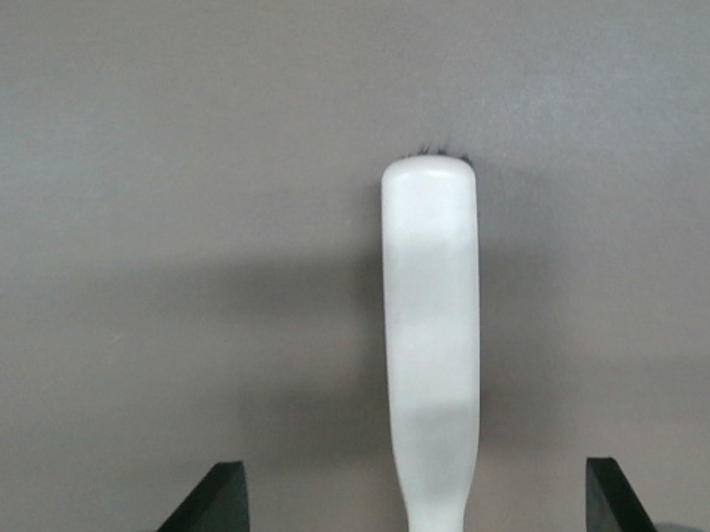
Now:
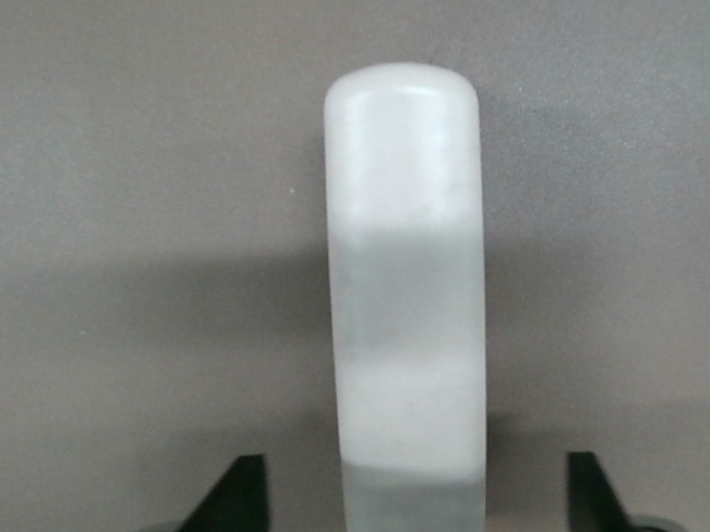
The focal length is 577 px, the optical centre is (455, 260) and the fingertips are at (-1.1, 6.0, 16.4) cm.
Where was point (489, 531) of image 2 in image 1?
[484, 458]
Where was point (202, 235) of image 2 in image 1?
[285, 250]
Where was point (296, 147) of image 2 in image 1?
[353, 193]
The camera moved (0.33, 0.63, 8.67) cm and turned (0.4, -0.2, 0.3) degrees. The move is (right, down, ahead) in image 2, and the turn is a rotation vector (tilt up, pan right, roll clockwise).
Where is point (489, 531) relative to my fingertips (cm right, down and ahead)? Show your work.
Same point in image 1: (484, 458)
Lens distortion: small
Corrected for the turn = (484, 458) rotated by (-0.4, 0.2, -0.3) degrees = (487, 462)
Shift in y = 462 - 531 = -69 px
Pixels from centre = 462 - 260 = 202 px
Depth = (focal length * move down - pixels from centre * move ahead) / shift = (577 * 0.63 - 202 * 8.67) / (-69) = (363.51 - 1751.34) / (-69) = -1387.83 / (-69) = 20.1 cm
Right of the camera = (x - centre x) * depth / focal length = (489 - 455) * 20.1 / 577 = 1.2 cm
Down from the camera = (y - centre y) * depth / focal length = (531 - 260) * 20.1 / 577 = 9.4 cm
Offset = (right, down, depth) - fingertips = (1.2, 9.4, 20.1) - (-1.1, 6.0, 16.4) = (2.3, 3.4, 3.7) cm
If I closed now, would that point be between the fingertips? no
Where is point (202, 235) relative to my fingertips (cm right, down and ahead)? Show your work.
Same point in image 1: (285, 250)
Lens distortion: small
Corrected for the turn = (285, 250) rotated by (-0.4, 0.2, -0.3) degrees = (287, 255)
Shift in x = 287 - 202 = 85 px
Pixels from centre = 287 - 455 = -168 px
Depth = (focal length * move right - pixels from centre * move ahead) / shift = (577 * 0.33 - (-168) * 8.67) / 85 = (190.41 - (-1456.56)) / 85 = 1646.97 / 85 = 19.4 cm
Right of the camera = (x - centre x) * depth / focal length = (202 - 455) * 19.4 / 577 = -8.5 cm
Down from the camera = (y - centre y) * depth / focal length = (235 - 260) * 19.4 / 577 = -0.8 cm
Offset = (right, down, depth) - fingertips = (-8.5, -0.8, 19.4) - (-1.1, 6.0, 16.4) = (-7.4, -6.8, 3.0) cm
If I closed now, would that point be between the fingertips? no
